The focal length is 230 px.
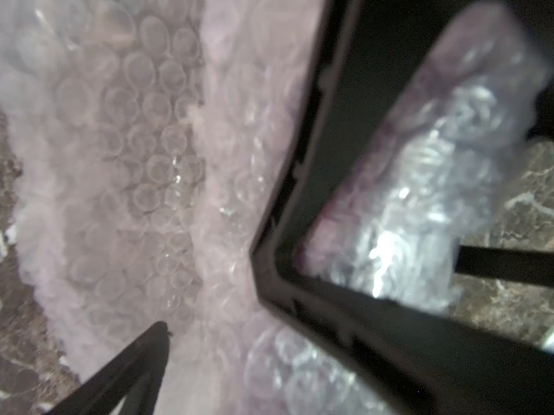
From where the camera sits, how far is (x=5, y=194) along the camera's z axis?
9.9 centimetres

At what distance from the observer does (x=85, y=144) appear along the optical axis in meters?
0.094

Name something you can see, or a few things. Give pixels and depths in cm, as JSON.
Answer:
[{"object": "bubble wrap", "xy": [128, 162], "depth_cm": 9.6}]

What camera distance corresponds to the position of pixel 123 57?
8.6 centimetres

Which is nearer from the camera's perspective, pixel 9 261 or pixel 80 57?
pixel 80 57

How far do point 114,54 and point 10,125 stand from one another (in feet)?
0.164

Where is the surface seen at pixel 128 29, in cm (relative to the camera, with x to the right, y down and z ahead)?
(-5.3, -5.9, 8.3)

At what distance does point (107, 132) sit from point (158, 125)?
20 mm

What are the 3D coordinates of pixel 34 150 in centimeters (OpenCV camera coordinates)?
(-9.7, -2.1, 9.5)

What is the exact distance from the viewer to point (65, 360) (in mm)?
124

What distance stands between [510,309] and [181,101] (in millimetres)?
184

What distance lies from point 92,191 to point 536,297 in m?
0.218

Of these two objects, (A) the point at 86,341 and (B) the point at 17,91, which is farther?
(A) the point at 86,341

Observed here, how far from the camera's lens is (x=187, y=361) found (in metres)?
0.124

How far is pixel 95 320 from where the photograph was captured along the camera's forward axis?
4.58 inches

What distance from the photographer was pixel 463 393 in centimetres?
3.5

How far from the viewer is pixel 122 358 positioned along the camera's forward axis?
0.074m

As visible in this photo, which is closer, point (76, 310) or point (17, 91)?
point (17, 91)
